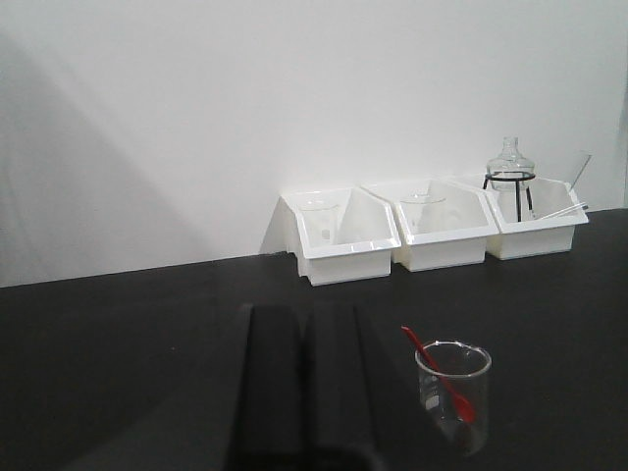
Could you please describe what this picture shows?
A dark surface against a pale wall holds a row of open bins with glassware in them, and a clear cup with a utensil stands nearer the camera.
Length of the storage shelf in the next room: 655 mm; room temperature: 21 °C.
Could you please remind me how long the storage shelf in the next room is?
The storage shelf in the next room is 655 mm long.
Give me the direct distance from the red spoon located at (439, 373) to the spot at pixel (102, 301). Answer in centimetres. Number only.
56.2
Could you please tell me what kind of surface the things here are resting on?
A dark, flat tabletop
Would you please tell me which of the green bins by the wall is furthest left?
The bins by the wall are white rather than green, and the furthest left is the one with its side nearest the empty stretch of wall.
